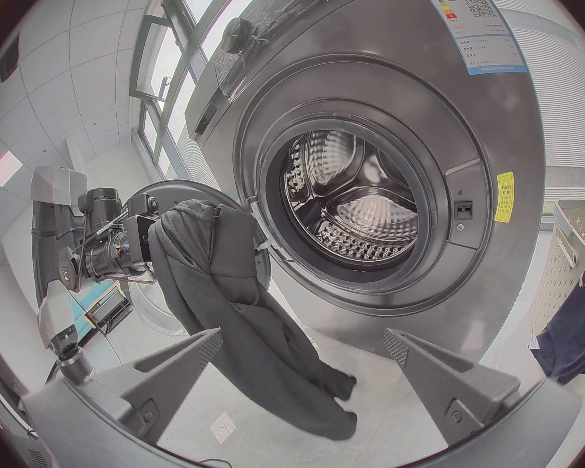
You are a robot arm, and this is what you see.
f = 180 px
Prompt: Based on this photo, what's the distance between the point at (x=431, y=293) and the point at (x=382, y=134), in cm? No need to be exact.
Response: 24 cm

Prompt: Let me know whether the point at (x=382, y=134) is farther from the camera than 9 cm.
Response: Yep

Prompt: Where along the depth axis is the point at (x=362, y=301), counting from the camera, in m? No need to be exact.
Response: 0.34 m

